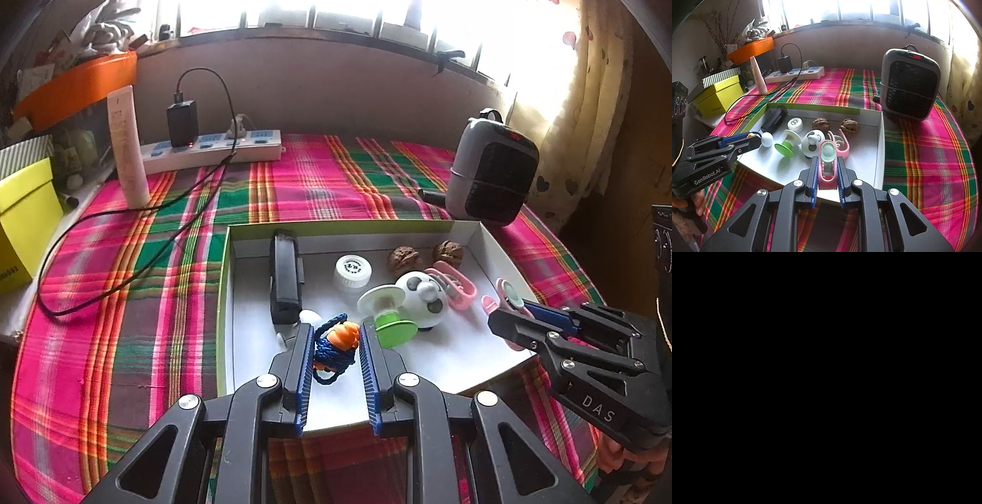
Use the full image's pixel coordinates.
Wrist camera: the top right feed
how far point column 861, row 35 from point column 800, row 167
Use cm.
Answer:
52.9
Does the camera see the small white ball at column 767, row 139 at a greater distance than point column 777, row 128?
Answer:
No.
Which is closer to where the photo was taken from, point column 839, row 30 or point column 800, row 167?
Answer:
point column 800, row 167
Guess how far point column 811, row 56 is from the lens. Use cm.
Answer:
50.0
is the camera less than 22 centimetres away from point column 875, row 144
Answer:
Yes.
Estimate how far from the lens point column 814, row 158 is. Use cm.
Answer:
11.4
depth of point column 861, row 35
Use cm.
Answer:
36.4
